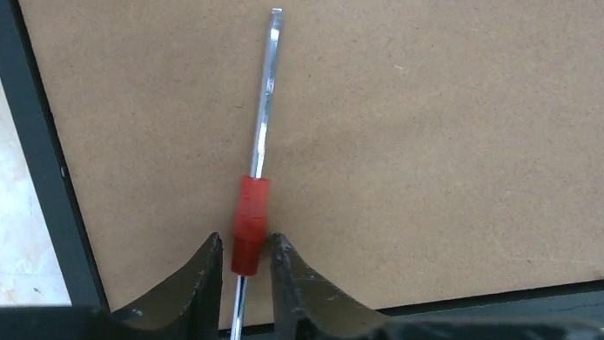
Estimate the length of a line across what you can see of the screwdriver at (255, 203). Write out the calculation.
Physical span ~ 1.1 cm
Endpoints: (239, 202), (266, 204)
Span in pixels = sqrt((266 - 239)**2 + (204 - 202)**2) = 27 px
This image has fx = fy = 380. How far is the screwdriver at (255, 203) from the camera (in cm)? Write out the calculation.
Depth = focal length * physical span / span in pixels = 380 * 1.1 / 27 = 15.5 cm
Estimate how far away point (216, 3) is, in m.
0.14
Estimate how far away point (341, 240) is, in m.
0.15
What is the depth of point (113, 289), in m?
0.17
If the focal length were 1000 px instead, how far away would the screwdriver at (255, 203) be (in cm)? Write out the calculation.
Depth = focal length * physical span / span in pixels = 1000 * 1.1 / 27 = 40.7 cm
